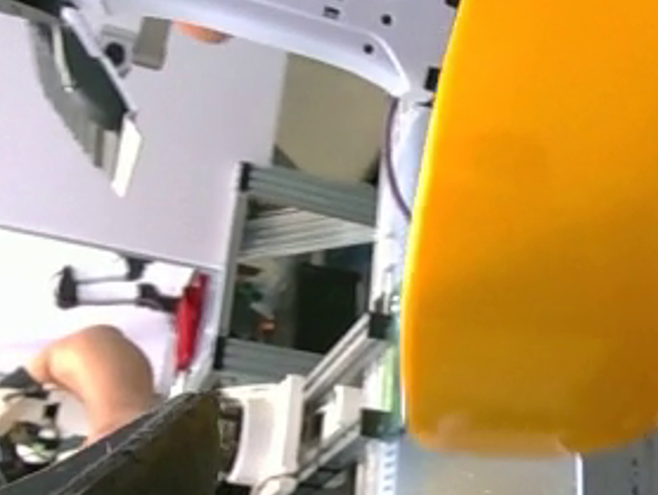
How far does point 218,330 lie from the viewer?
2.49m

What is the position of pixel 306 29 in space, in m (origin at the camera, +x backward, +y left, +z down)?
(-0.513, 0.010, -0.117)

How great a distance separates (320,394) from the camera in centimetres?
111.8

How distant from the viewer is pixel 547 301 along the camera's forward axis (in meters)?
0.12

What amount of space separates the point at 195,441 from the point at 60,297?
314.2 centimetres

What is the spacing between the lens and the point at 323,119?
2.83 metres

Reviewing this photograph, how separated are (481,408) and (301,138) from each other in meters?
2.69

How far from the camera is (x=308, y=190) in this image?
2.68 meters

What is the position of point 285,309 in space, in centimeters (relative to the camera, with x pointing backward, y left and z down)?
(-274.8, 11.9, 18.0)

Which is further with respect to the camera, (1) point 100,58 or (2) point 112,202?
(2) point 112,202

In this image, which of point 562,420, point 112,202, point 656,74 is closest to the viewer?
point 656,74

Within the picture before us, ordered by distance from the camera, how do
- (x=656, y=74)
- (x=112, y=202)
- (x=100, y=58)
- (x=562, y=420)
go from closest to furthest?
1. (x=656, y=74)
2. (x=562, y=420)
3. (x=100, y=58)
4. (x=112, y=202)

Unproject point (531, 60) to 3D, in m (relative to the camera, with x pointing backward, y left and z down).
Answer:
(-0.118, -0.026, -0.024)

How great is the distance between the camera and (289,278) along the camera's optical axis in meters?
2.81

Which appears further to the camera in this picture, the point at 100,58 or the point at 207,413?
the point at 100,58

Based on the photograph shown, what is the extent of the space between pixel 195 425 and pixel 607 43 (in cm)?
8.0

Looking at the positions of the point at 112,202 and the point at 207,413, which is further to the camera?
the point at 112,202

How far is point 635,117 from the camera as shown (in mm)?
118

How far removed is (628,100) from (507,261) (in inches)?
1.04

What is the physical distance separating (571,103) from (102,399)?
1.07 meters

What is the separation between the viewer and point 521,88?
0.386ft

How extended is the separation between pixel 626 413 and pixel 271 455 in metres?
1.09

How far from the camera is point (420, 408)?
140 mm
